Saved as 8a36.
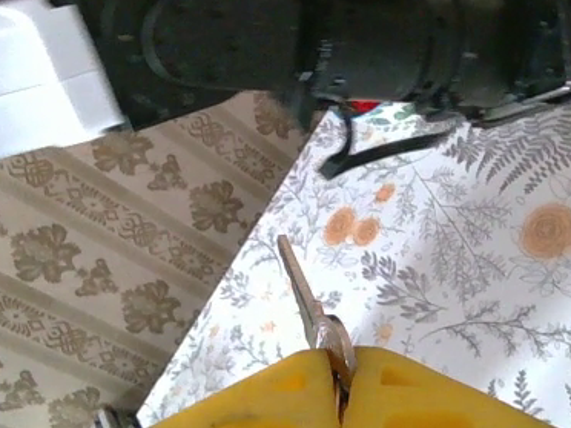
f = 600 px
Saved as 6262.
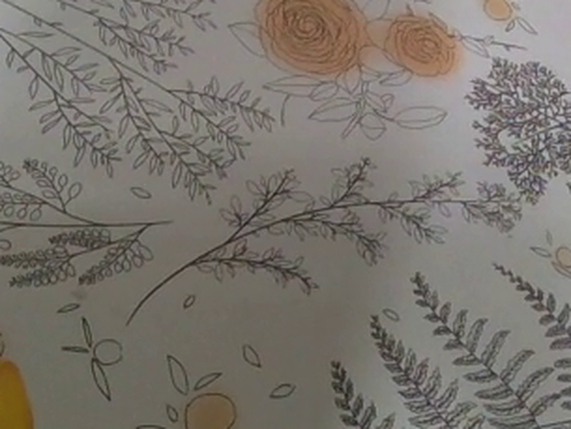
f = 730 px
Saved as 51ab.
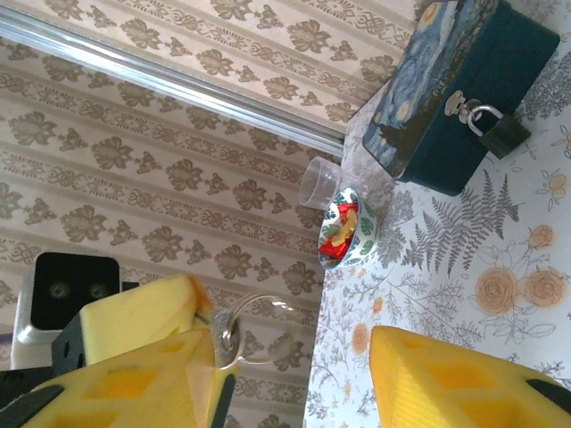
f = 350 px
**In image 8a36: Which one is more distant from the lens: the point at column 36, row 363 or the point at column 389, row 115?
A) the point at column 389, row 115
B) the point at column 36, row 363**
B

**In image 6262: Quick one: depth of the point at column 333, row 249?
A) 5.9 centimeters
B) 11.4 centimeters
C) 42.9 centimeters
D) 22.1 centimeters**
D

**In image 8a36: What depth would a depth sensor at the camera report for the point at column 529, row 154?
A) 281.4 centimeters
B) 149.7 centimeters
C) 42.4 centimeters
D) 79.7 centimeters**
C

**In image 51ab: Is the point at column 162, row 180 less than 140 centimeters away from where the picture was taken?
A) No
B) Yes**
B

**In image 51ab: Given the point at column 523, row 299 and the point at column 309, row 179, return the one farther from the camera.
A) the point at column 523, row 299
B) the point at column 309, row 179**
B

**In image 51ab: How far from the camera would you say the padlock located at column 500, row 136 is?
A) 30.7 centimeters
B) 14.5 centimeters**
A

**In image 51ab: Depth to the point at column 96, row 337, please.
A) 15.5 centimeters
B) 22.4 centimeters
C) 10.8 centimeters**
C

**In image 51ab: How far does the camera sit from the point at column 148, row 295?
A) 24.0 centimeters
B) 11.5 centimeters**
B

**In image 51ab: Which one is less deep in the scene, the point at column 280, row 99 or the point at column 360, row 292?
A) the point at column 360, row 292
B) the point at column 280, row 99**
A

